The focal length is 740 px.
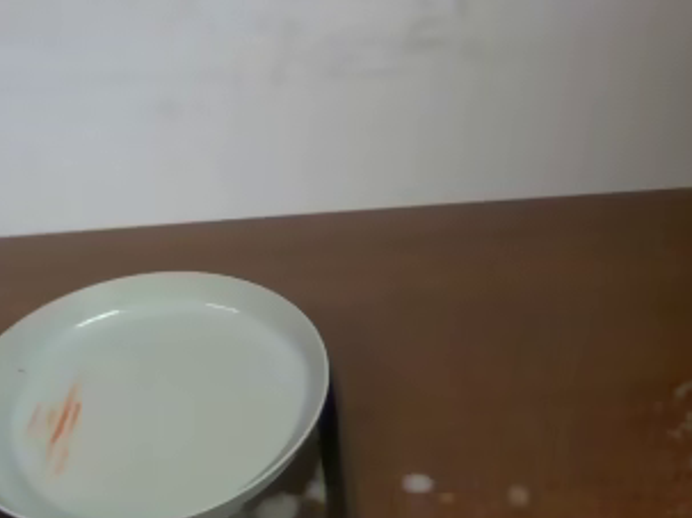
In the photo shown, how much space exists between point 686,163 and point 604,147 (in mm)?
74

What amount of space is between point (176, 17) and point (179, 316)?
0.24 metres

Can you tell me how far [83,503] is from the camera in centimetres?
32.3

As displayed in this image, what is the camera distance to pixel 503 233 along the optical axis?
58.1 centimetres

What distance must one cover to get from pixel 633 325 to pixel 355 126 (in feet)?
0.87

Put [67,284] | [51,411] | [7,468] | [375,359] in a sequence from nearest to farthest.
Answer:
[7,468] → [51,411] → [375,359] → [67,284]

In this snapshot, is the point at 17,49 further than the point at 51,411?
Yes

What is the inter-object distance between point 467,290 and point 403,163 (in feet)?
0.52

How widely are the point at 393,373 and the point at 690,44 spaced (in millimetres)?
376

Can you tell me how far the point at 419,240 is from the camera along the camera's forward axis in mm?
574

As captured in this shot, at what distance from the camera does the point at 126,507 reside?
32.3 cm

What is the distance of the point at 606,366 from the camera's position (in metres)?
0.42

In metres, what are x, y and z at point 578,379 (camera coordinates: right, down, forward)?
(0.126, 0.067, 0.411)

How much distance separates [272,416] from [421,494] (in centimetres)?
8.5

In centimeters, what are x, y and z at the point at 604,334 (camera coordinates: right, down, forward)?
(15.3, 4.5, 45.1)

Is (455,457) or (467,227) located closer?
(455,457)

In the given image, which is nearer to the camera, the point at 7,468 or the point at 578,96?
the point at 7,468

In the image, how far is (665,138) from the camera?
24.83 inches

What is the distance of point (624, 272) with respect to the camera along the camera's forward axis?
20.39 inches

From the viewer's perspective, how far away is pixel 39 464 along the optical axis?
0.34 meters

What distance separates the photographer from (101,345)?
1.359 feet

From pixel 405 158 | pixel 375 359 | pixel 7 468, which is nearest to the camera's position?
pixel 7 468

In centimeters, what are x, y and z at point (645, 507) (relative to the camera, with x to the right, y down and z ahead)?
(13.0, 10.9, 32.6)
